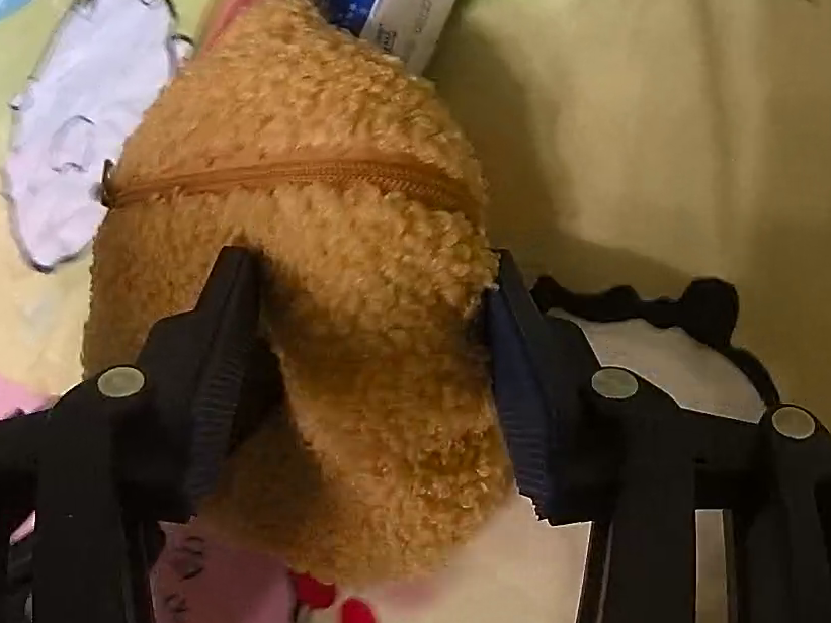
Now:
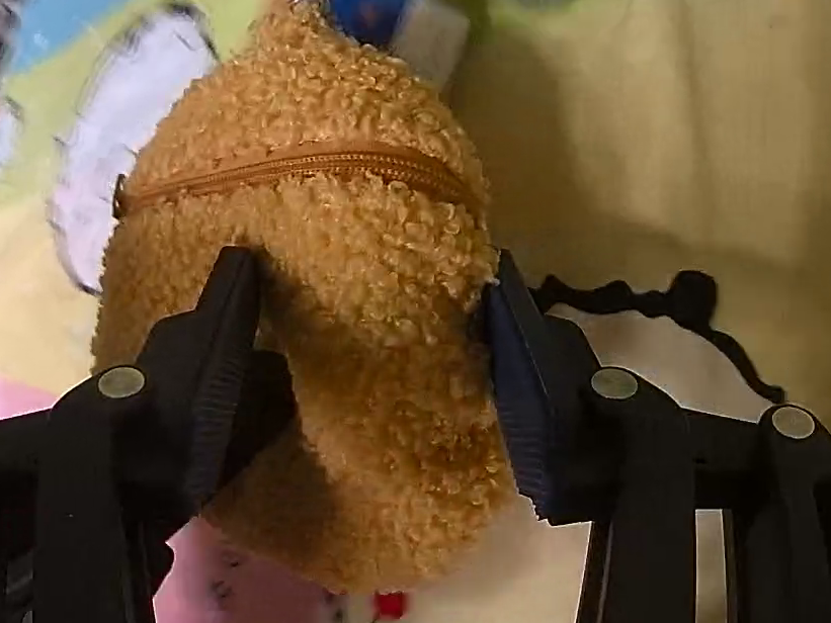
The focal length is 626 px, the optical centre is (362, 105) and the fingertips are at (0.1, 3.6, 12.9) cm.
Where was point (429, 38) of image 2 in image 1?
[415, 3]
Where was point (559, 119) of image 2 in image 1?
[558, 94]
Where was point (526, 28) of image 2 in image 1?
out of view
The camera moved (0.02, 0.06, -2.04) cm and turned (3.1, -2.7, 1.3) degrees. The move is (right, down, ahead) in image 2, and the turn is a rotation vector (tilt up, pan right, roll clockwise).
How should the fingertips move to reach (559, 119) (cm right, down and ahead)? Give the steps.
In image 1: (558, 94)
Lens distortion: small
Corrected for the turn = (558, 94) rotated by (-3.1, 2.7, -1.3) degrees = (591, 123)
Parallax in x = 591 − 559 = 32 px
Pixels from centre = 591 − 362 = 229 px
Depth = (focal length × move right − pixels from centre × move ahead) ÷ parallax = (626 × 0.02 − 229 × (-2.04)) ÷ 32 = (12.52 − (-467.16)) ÷ 32 = 479.68 ÷ 32 = 15.0 cm
Right of the camera ≈ 4.9 cm
Down from the camera ≈ 0.3 cm
From the fingertips = (right, down, depth) − fingertips = (4.9, 0.3, 15.0) − (0.1, 3.6, 12.9) = (4.8, -3.3, 2.1) cm
Between the fingers? no
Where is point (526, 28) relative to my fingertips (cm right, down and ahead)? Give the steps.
In image 1: out of view, so can't triangulate
Depth ≈ 17.3 cm
Right of the camera ≈ 4.7 cm
Down from the camera ≈ -2.2 cm
From the fingertips = (right, down, depth) − fingertips = (4.7, -2.2, 17.3) − (0.1, 3.6, 12.9) = (4.6, -5.8, 4.4) cm
Between the fingers? no
